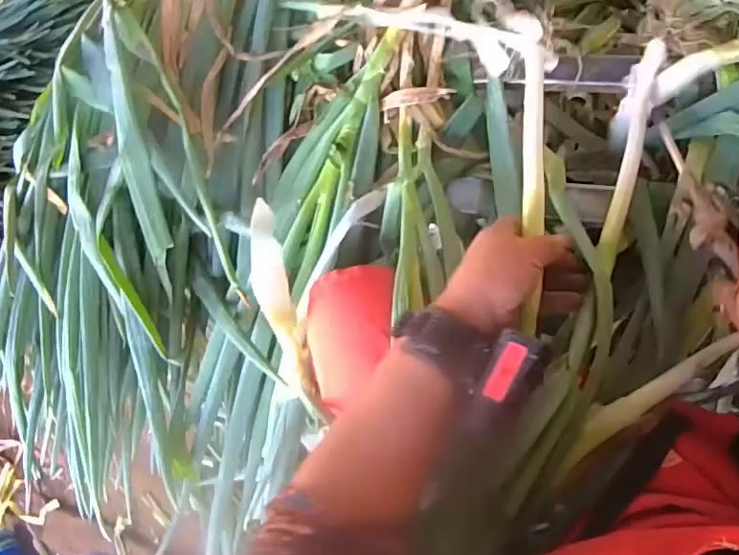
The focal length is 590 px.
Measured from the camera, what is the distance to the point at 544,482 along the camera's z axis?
395 millimetres

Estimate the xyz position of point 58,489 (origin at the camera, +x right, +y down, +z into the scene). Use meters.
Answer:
(-0.696, 0.471, 1.105)

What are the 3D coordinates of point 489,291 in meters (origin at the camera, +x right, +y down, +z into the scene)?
(0.080, 0.010, 0.389)

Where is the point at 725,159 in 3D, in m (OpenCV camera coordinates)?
(0.341, -0.110, 0.486)

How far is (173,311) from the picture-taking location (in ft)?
2.117

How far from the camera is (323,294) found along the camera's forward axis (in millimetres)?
515

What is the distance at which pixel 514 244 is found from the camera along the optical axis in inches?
16.15

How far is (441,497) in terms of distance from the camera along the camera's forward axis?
0.353 metres

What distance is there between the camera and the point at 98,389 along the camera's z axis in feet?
2.021

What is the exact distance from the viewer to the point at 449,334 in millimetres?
384

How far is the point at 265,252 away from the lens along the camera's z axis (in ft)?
1.550

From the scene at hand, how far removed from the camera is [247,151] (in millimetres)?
627
